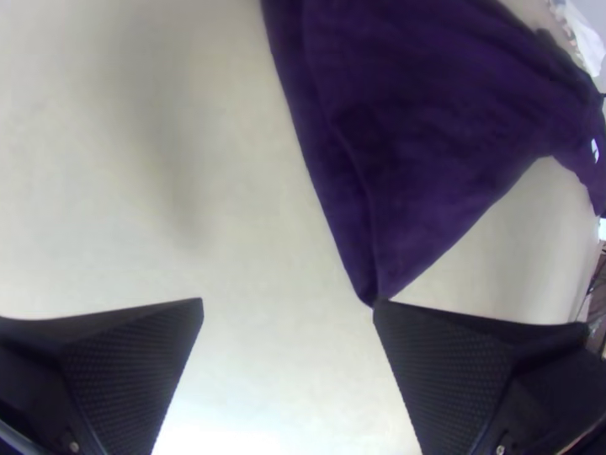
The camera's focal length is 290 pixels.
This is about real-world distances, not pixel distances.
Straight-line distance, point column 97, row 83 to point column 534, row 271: 399mm.
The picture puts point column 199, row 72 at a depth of 119mm.
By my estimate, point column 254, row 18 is 125mm from the camera.
